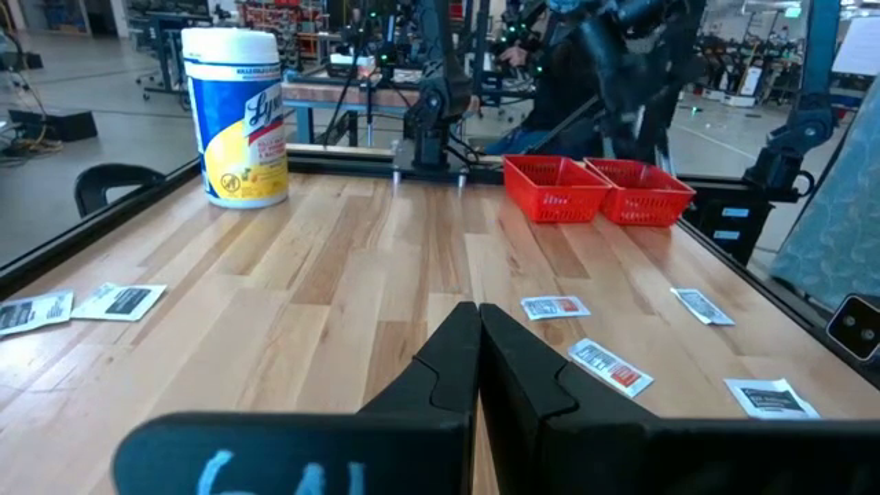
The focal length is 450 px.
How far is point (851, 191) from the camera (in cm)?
212.7
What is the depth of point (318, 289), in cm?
42.9
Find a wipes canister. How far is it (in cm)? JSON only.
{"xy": [230, 55], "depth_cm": 50.1}
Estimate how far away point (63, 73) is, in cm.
448.4
